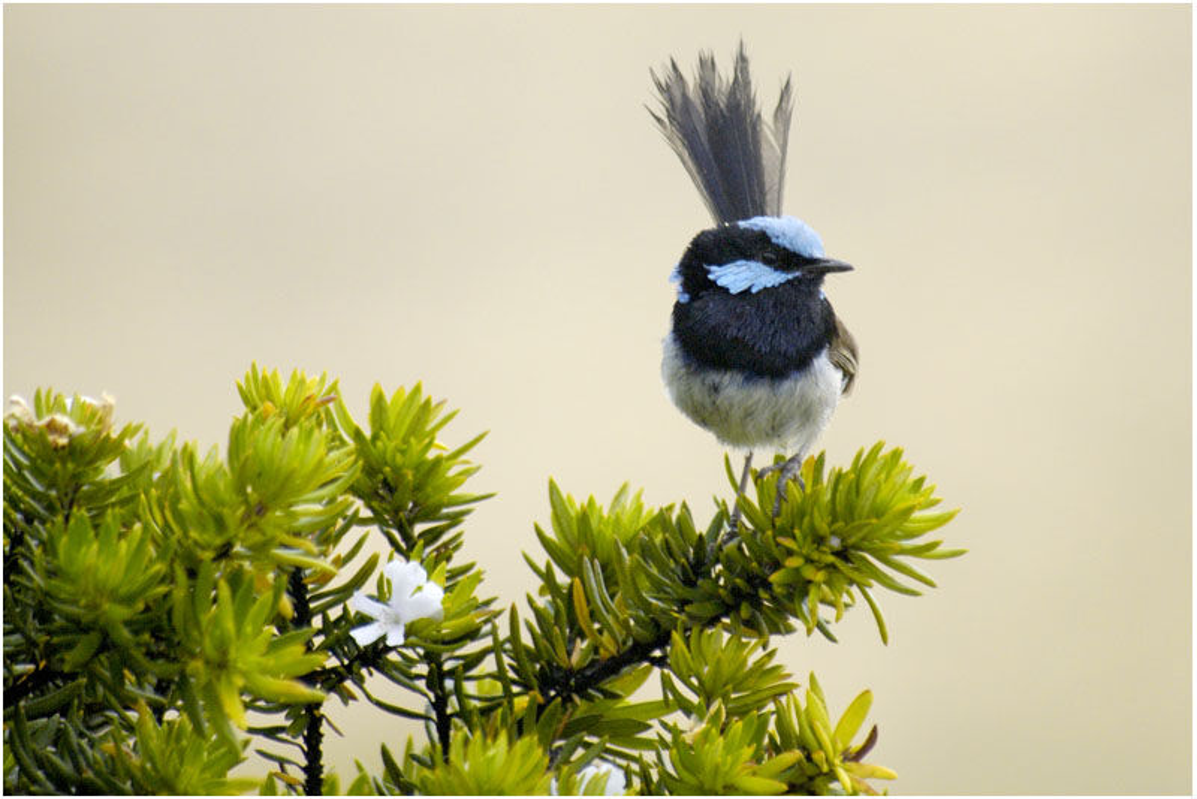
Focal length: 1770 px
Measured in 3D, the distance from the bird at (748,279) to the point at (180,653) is 19.2 cm.
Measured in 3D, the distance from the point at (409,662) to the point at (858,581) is 7.2 cm.
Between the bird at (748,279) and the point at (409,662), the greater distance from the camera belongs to the bird at (748,279).
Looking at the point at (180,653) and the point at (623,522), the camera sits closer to the point at (180,653).
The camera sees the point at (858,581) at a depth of 28.1 cm.
